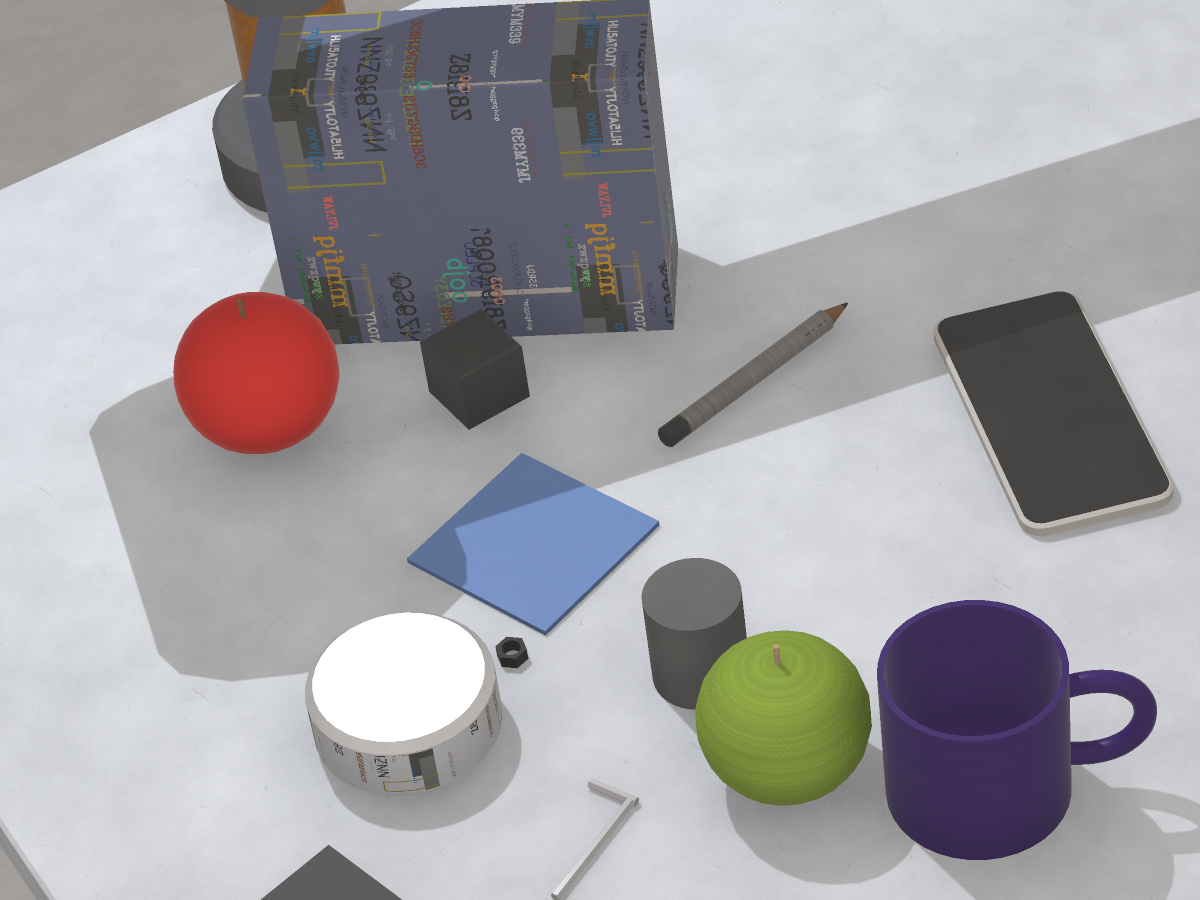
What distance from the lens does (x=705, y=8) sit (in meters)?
1.998

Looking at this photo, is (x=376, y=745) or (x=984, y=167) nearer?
(x=376, y=745)

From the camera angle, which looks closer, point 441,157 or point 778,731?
point 778,731

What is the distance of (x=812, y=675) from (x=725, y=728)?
43 mm

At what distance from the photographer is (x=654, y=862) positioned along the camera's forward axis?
1569 mm

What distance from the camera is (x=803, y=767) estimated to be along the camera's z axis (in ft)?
5.059

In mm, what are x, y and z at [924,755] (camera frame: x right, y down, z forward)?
(135, 127, 1516)

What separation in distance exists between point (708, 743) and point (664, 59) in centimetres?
53.0

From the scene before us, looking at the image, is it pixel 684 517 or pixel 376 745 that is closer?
pixel 376 745

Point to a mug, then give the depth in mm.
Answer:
(981,694), 1592 mm

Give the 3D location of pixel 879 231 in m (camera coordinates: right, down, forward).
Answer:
(0.141, -0.111, 1.850)

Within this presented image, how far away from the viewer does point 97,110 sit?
11.003 ft

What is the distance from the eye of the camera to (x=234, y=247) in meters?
1.893

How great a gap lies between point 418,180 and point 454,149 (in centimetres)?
2.7

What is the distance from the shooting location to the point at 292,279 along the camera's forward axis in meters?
1.800

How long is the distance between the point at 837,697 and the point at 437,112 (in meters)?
0.363

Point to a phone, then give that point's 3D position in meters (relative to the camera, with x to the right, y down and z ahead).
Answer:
[1052, 414], at (0.214, -0.017, 1.730)

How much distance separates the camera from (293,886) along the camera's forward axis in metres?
1.576

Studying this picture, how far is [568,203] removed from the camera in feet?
5.766
